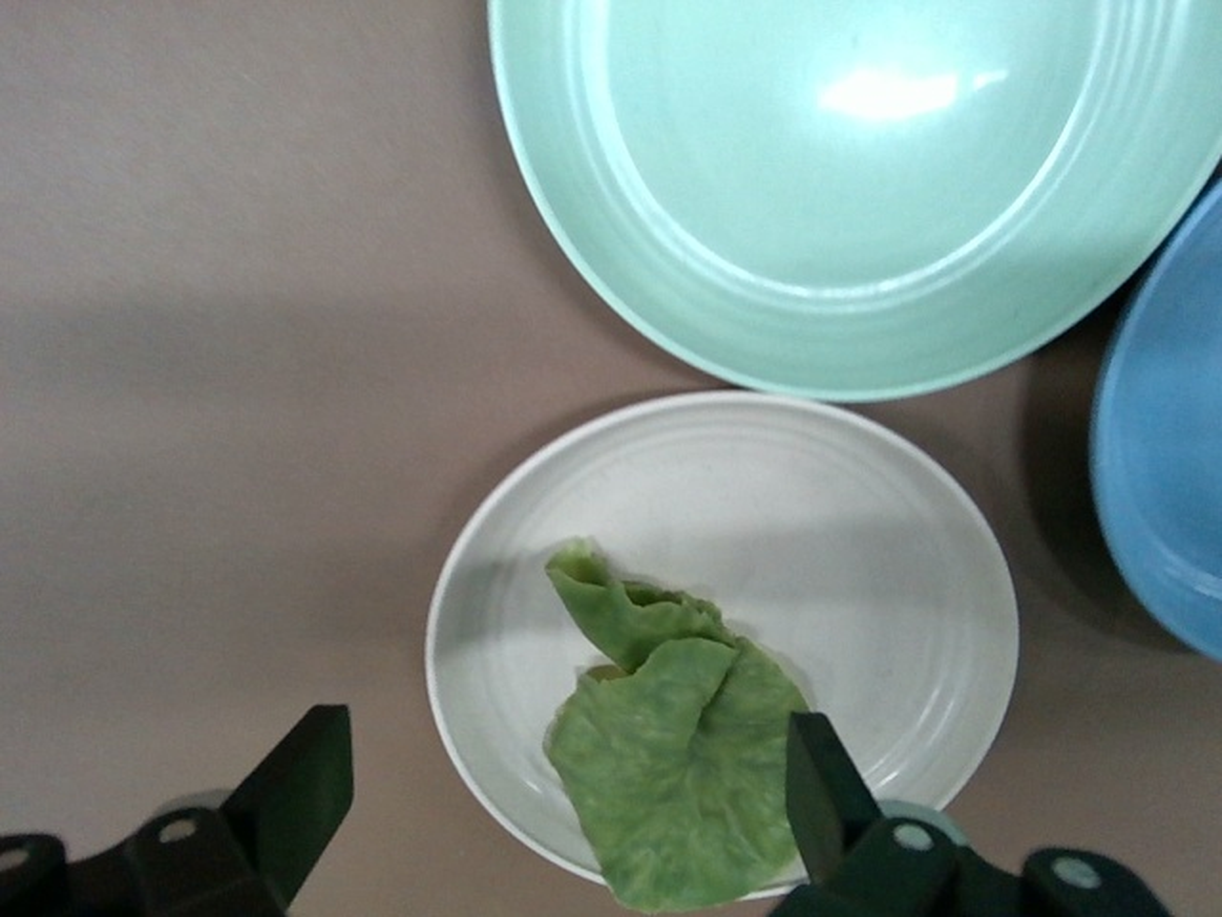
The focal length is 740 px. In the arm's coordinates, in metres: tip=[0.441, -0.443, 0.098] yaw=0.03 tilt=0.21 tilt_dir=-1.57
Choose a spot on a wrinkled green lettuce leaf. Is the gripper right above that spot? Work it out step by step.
Wrinkled green lettuce leaf: pixel (663, 749)
Where the gripper would land: (588, 569)
Error right in the image ≈ 0.025 m
Error up in the image ≈ -0.064 m
Image right, in the arm's axes = (cos(yaw), sin(yaw)) = (cos(0.03), sin(0.03)) = (1.000, 0.030)
Image up, in the arm's axes = (-sin(yaw), cos(yaw)) = (-0.030, 1.000)
Move = error right × image right + error up × image up = 0.025 × (1.000, 0.030) + (-0.064) × (-0.030, 1.000) = (0.027, -0.063) m
Target = tip + move = (0.441, -0.443) + (0.027, -0.063) = (0.468, -0.506) m
Length of the move = √(0.027² + (-0.063)²) = 0.069 m
Lined up (within 0.02 m)? 0.069 ≥ 0.02, so no
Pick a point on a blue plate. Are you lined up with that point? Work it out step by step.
Blue plate: pixel (1156, 430)
Where the gripper would land: (588, 569)
Error right in the image ≈ 0.185 m
Error up in the image ≈ 0.046 m
Image right, in the arm's axes = (cos(yaw), sin(yaw)) = (cos(0.03), sin(0.03)) = (1.000, 0.030)
Image up, in the arm's axes = (-sin(yaw), cos(yaw)) = (-0.030, 1.000)
Move = error right × image right + error up × image up = 0.185 × (1.000, 0.030) + 0.046 × (-0.030, 1.000) = (0.184, 0.052) m
Target = tip + move = (0.441, -0.443) + (0.184, 0.052) = (0.625, -0.391) m
Length of the move = √(0.184² + 0.052²) = 0.191 m
Lined up (within 0.02 m)? 0.191 ≥ 0.02, so no
